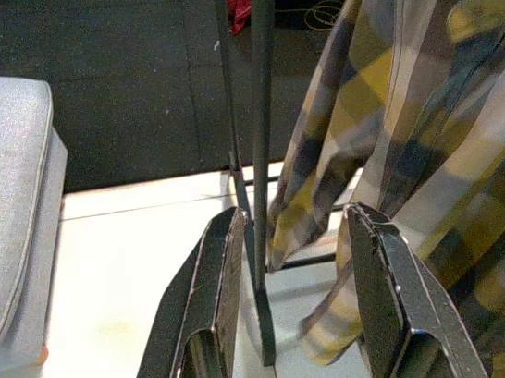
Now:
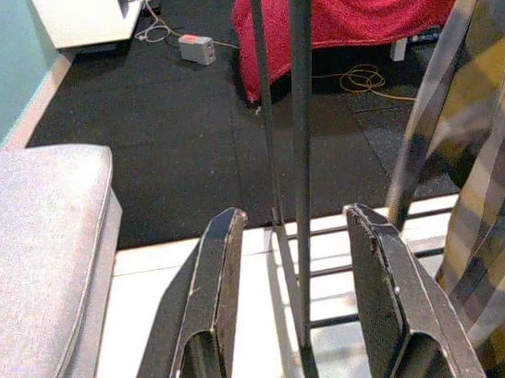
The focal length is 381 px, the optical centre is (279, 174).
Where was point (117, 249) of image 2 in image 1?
[64, 192]
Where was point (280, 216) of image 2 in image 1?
[238, 160]
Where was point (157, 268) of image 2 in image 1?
[111, 211]
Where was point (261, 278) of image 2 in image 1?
hidden
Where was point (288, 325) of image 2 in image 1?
[243, 268]
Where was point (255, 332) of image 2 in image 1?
hidden
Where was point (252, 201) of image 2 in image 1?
[209, 143]
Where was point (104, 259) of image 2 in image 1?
[48, 205]
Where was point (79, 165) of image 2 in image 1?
[12, 103]
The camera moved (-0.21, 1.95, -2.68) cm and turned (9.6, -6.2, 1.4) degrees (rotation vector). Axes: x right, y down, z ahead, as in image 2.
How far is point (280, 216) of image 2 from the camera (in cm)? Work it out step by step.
Match in image 1: (238, 160)
Lens distortion: small
Corrected for the turn = (238, 160) rotated by (-9.6, 6.2, -1.4) degrees = (280, 225)
Disparity in y = 225 - 216 = 9 px, too small to triangulate
Depth ≈ 90.4 cm
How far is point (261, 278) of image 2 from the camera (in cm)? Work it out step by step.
Match in image 1: hidden, so can't triangulate
Depth ≈ 93.3 cm
